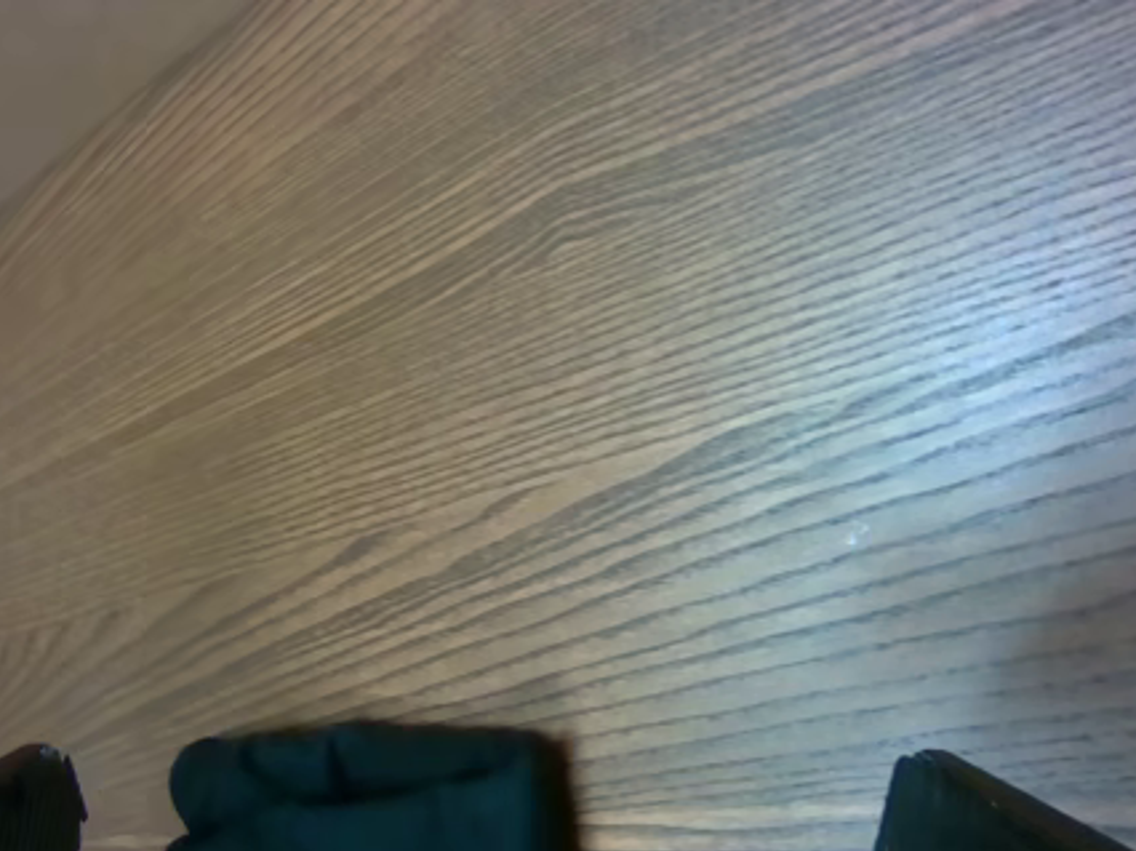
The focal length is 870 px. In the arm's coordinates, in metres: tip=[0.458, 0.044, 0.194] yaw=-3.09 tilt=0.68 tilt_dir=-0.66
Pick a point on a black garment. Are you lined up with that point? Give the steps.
Black garment: pixel (377, 849)
Spot straight below the gripper: (824, 586)
Gap right in the picture: about -0.146 m
Gap up in the picture: about -0.104 m
Picture right, in the arm's axes = (cos(yaw), sin(yaw)) = (cos(-3.09), sin(-3.09)) = (-0.999, -0.052)
Picture up, in the arm's axes = (-sin(yaw), cos(yaw)) = (0.052, -0.999)
Move = gap right * picture right + gap up * picture up = -0.146 * (-0.999, -0.052) + (-0.104) * (0.052, -0.999) = (0.140, 0.111) m
Goal = tip + move = (0.458, 0.044) + (0.140, 0.111) = (0.598, 0.155) m
Distance to move = sqrt(0.140^2 + 0.111^2) = 0.179 m
Lined up (within 0.02 m)? 0.179 >= 0.02, so no
